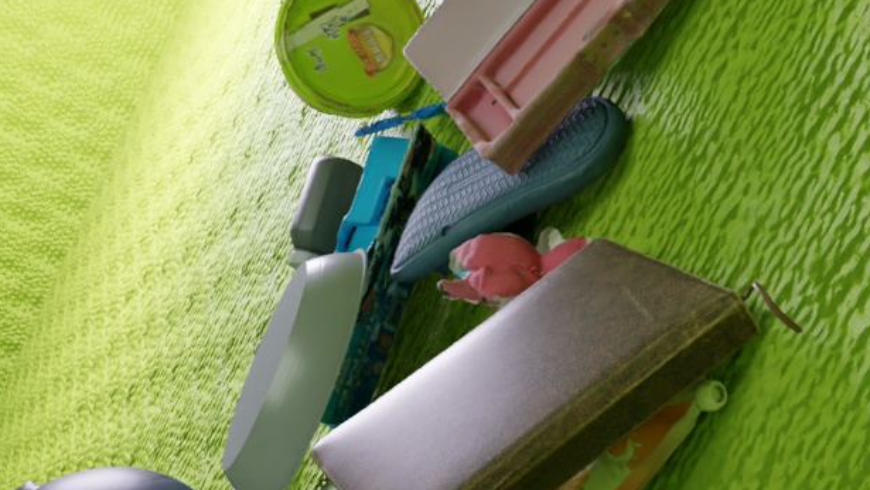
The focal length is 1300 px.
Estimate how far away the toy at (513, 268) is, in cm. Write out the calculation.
Edges: (438, 286), (589, 240)
Real size ≈ 10.1 cm
Apparent size = √((589 - 438)² + (286 - 240)²) = 158 px
Distance from the camera = focal length × real size / apparent size = 1300 × 10.1 / 158 = 83.1 cm
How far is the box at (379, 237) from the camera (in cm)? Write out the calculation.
Edges: (418, 124), (323, 423)
Real size ≈ 25.1 cm
Apparent size = √((418 - 323)² + (423 - 124)²) = 314 px
Distance from the camera = focal length × real size / apparent size = 1300 × 25.1 / 314 = 103.9 cm
